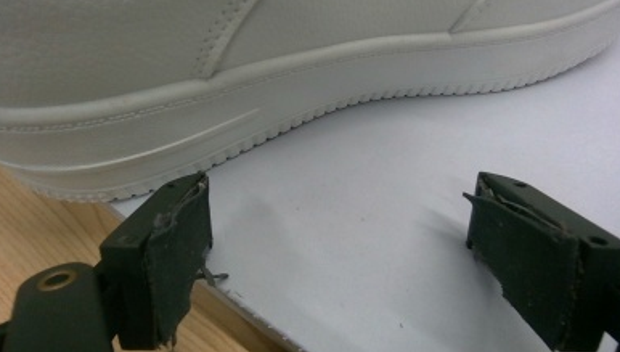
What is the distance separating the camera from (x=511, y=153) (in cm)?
12.5

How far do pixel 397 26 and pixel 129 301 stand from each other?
0.101 m

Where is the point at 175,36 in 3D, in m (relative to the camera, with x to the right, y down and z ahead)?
(-0.031, -0.033, 0.081)

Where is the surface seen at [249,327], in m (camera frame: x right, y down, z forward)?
(-0.018, 0.045, 0.103)

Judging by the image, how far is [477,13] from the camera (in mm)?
111

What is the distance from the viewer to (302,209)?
0.112m

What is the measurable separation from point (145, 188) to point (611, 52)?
20.7 cm

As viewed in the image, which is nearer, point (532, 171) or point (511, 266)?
point (511, 266)

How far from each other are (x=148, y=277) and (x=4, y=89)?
59 millimetres

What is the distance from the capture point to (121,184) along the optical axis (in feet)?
0.351

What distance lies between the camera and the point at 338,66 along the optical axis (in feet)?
0.360

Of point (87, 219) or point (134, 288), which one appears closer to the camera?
point (134, 288)

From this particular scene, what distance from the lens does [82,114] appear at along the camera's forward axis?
0.284 feet

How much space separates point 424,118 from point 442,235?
5.1 centimetres

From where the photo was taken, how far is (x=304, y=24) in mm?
94

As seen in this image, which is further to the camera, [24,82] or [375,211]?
[375,211]

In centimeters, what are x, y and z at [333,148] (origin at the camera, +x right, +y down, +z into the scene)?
(0.8, -1.0, 12.7)

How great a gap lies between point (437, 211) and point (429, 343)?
0.040 m

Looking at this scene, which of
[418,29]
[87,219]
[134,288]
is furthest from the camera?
[87,219]

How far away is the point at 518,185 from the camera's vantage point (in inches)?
3.13

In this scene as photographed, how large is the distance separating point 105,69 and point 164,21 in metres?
0.018

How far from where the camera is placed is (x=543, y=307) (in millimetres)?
64

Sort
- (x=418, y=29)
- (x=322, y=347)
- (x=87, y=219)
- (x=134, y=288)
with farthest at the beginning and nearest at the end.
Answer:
(x=87, y=219)
(x=418, y=29)
(x=322, y=347)
(x=134, y=288)
